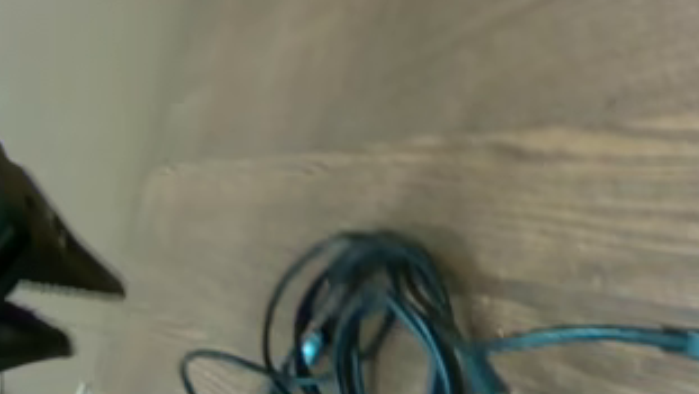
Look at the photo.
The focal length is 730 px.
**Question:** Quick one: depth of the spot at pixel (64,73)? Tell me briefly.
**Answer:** The distance between the lens and the spot at pixel (64,73) is 93cm.

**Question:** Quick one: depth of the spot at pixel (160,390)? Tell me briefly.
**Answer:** The distance between the lens and the spot at pixel (160,390) is 71cm.

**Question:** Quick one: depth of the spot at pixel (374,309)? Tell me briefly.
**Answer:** The distance between the lens and the spot at pixel (374,309) is 42cm.

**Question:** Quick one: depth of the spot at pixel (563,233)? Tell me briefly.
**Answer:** The distance between the lens and the spot at pixel (563,233) is 32cm.

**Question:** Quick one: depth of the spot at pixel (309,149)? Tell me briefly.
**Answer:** The distance between the lens and the spot at pixel (309,149) is 57cm.

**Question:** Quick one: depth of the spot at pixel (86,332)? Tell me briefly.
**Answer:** The distance between the lens and the spot at pixel (86,332) is 94cm.

